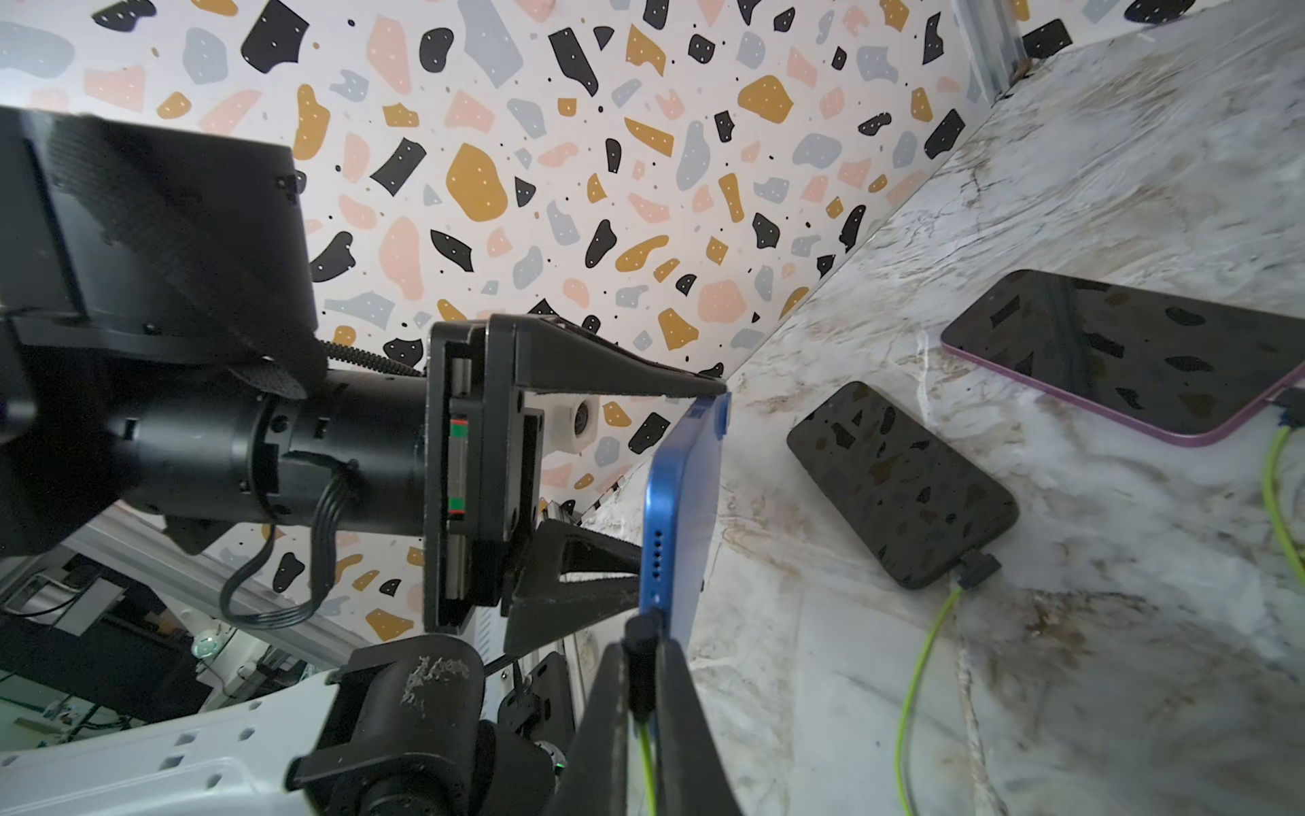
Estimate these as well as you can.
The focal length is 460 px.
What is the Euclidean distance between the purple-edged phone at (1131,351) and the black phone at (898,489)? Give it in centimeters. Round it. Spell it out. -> thirteen centimetres
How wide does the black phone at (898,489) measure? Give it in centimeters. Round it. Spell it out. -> seven centimetres
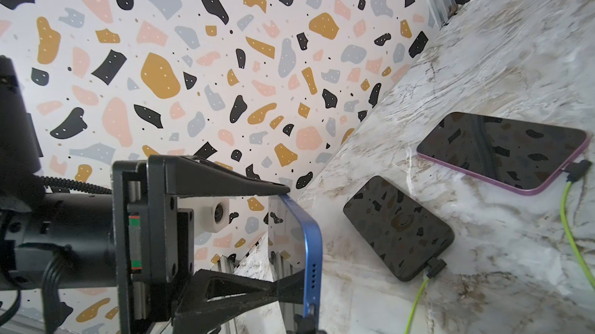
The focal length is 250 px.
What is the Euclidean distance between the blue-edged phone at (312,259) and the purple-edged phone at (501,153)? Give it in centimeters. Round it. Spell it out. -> twenty-six centimetres
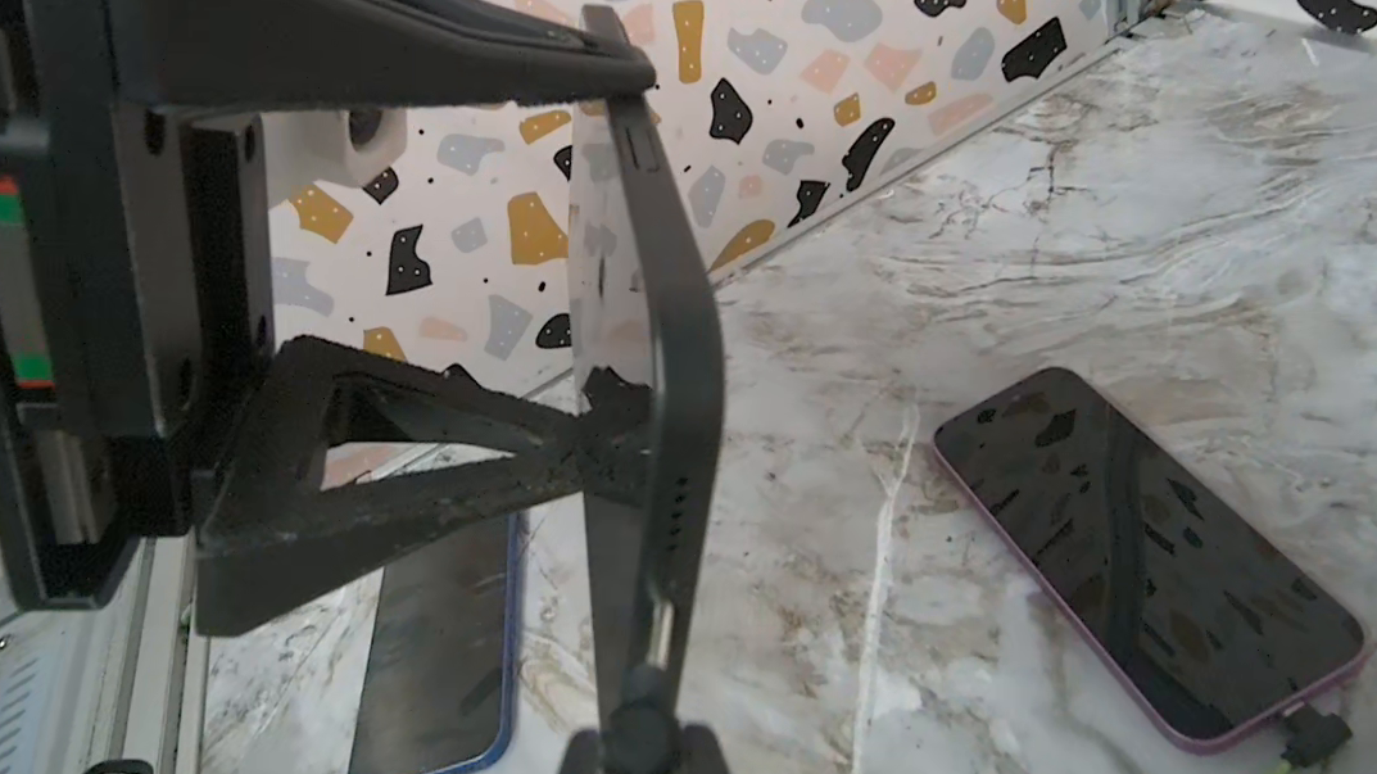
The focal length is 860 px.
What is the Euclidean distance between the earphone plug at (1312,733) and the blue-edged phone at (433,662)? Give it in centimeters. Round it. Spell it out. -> thirty-two centimetres
